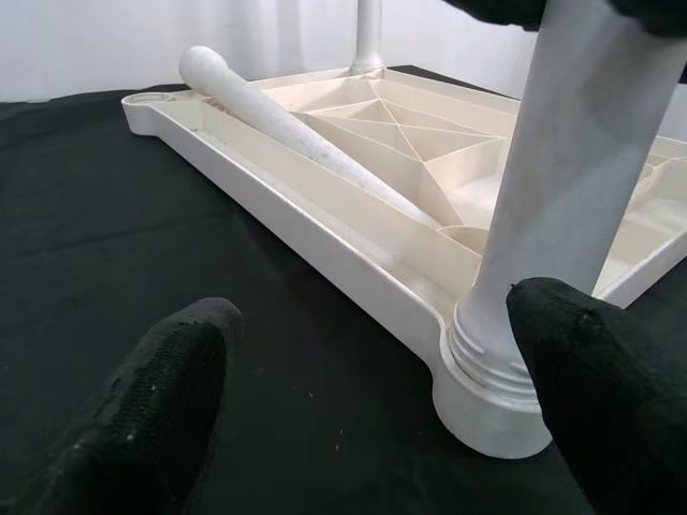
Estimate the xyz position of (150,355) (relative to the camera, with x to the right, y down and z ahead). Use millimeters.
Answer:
(-32, 16, 70)

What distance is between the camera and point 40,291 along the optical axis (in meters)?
0.233

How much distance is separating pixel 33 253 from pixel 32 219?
0.048 meters

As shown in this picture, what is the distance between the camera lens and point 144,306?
0.225 metres

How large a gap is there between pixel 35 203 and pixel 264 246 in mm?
183

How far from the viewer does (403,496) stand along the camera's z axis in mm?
149

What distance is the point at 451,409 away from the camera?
0.160 metres

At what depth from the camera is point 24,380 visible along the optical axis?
185 millimetres

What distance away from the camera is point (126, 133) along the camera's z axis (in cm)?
43.3

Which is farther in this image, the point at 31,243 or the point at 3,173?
the point at 3,173

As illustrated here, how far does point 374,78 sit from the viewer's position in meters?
0.531

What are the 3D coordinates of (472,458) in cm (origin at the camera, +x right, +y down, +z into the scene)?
(4.6, 7.4, 15.9)

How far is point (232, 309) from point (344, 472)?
91 millimetres

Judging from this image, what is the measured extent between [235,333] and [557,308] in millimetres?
66

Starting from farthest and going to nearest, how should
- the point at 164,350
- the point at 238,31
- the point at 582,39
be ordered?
the point at 238,31 > the point at 582,39 > the point at 164,350

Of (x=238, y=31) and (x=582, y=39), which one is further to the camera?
(x=238, y=31)

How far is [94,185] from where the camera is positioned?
1.115ft
